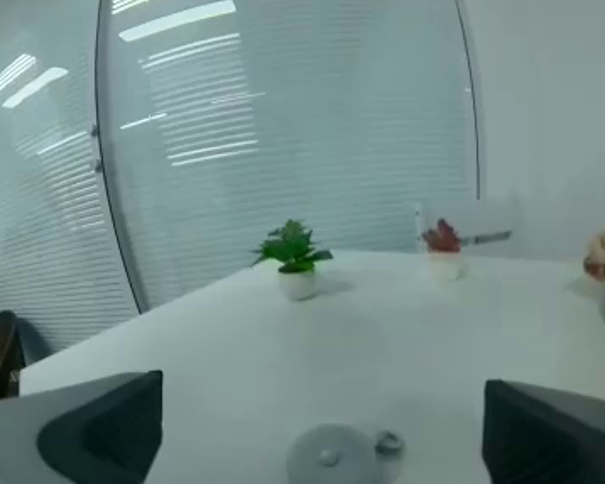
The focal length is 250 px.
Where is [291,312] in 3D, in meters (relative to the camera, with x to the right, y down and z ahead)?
(-0.015, 0.094, 0.333)

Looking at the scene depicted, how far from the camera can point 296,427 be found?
160 mm

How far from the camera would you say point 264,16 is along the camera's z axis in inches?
21.88

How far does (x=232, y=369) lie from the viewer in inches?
9.13

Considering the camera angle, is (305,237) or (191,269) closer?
(305,237)

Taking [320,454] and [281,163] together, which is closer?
[320,454]

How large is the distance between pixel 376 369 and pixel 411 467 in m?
0.10

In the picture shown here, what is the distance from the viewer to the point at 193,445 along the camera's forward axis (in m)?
0.15

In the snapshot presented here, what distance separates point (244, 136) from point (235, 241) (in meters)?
0.28

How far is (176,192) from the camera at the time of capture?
2.171 feet

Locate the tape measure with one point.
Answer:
(338,469)

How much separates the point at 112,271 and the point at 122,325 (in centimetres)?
48.5

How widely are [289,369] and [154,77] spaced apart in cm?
78.7

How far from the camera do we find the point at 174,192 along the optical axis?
0.66m

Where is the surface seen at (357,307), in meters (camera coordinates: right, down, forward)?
(0.072, 0.086, 0.323)

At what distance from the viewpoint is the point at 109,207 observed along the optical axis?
2.125 feet

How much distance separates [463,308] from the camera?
273 mm

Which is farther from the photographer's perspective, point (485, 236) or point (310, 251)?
point (485, 236)
